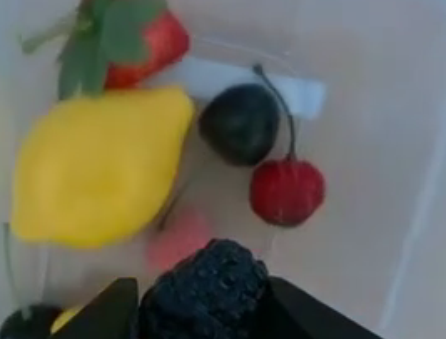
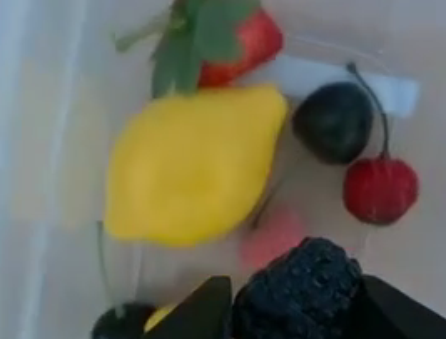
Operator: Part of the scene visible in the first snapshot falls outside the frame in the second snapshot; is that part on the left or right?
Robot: Right.
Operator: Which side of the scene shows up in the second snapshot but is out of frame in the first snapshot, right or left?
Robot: Left.
